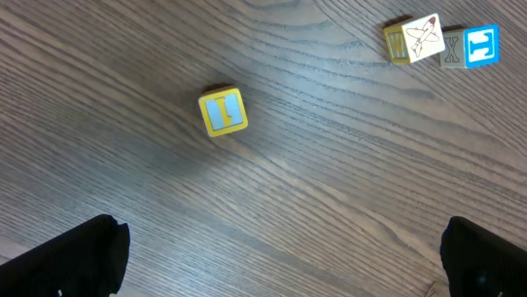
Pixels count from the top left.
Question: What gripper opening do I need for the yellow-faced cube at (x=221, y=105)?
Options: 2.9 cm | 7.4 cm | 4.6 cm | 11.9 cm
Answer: 2.9 cm

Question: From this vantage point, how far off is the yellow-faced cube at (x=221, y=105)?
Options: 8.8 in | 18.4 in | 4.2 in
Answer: 8.8 in

